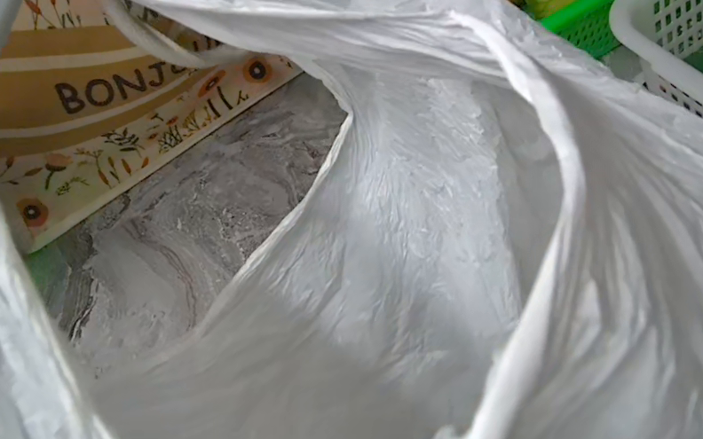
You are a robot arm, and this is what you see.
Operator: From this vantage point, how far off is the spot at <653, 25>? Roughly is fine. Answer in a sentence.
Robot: Measured from the camera, the spot at <653, 25> is 39 centimeters away.
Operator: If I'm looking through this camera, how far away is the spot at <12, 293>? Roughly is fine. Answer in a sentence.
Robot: Relative to the camera, the spot at <12, 293> sits at a depth of 13 centimeters.
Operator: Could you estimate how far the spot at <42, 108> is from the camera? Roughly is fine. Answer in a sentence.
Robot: From the viewpoint of this photo, the spot at <42, 108> is 47 centimeters away.
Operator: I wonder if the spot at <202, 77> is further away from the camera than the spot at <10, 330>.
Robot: Yes.
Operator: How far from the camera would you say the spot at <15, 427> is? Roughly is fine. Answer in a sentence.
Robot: From the lens, the spot at <15, 427> is about 13 centimeters away.
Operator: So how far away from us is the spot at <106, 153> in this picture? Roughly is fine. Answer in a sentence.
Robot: The photo places the spot at <106, 153> at a depth of 53 centimeters.
